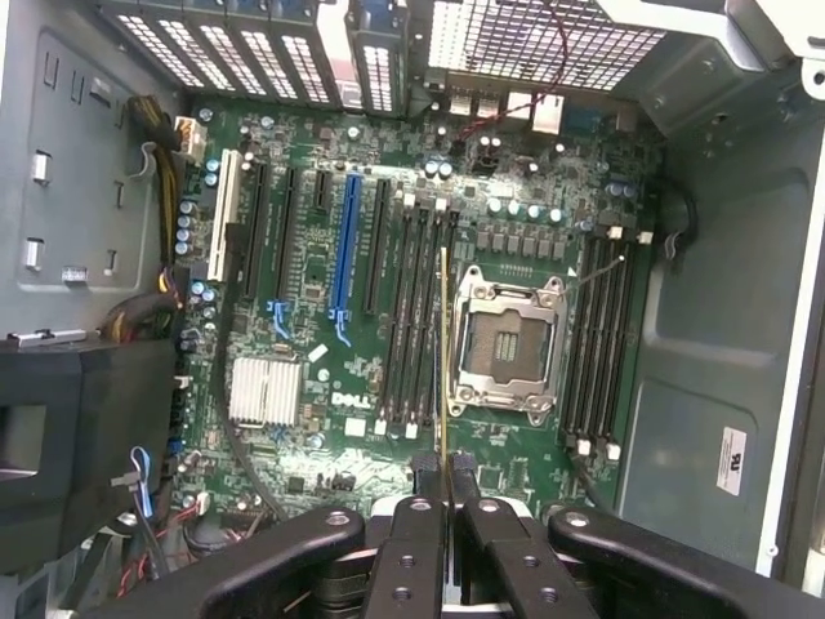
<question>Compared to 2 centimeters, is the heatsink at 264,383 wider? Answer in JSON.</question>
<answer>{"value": true}</answer>
